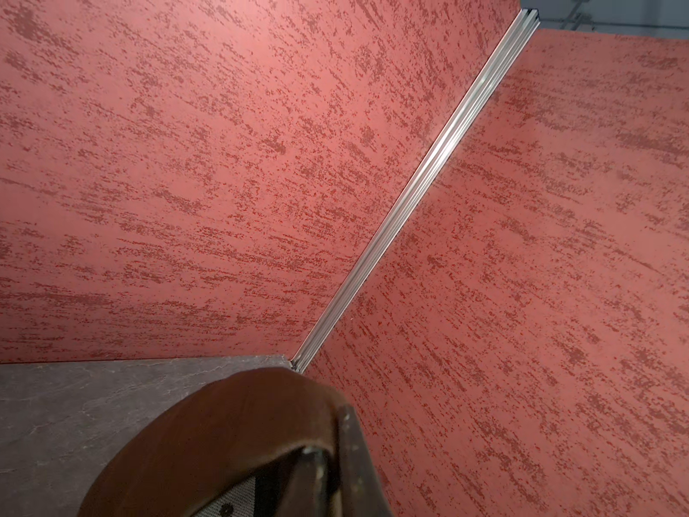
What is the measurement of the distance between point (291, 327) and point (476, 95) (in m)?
0.672

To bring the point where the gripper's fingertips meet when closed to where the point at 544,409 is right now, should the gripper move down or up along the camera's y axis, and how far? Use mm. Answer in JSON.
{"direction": "down", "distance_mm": 179}

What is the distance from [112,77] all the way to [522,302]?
677mm

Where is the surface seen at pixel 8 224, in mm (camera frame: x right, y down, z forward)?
(-409, -39, 336)

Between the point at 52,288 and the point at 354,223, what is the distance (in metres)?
0.535

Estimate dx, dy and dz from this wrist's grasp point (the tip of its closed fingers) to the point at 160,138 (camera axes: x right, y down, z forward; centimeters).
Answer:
(-23.9, -19.9, 27.7)

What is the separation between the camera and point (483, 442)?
530 millimetres

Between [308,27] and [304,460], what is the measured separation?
480 mm

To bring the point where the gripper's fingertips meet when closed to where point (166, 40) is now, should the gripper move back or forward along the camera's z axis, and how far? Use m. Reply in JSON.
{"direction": "forward", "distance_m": 0.228}

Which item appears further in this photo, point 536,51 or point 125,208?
point 536,51

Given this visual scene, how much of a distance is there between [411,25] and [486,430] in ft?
2.191

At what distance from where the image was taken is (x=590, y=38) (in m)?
0.552

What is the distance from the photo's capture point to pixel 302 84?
0.437m

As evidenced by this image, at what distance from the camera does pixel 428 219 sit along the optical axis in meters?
0.690

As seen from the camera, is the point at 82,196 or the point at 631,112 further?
the point at 631,112

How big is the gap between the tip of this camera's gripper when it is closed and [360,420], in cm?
67.9

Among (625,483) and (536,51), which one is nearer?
(625,483)

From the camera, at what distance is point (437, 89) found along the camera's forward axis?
0.599 m

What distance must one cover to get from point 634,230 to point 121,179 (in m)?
0.747

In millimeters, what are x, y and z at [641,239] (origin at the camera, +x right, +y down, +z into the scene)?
(446, -27, 455)

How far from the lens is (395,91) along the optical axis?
1.780ft

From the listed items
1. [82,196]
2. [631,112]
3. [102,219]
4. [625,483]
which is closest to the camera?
[82,196]

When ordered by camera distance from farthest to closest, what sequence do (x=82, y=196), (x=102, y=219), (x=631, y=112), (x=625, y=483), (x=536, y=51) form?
(x=536, y=51), (x=631, y=112), (x=625, y=483), (x=102, y=219), (x=82, y=196)

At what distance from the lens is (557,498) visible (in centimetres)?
45.5

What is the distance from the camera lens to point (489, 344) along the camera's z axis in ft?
1.826

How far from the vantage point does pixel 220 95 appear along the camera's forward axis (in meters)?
0.383

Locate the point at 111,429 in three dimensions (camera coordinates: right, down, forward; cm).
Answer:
(-35.7, 24.5, 43.0)
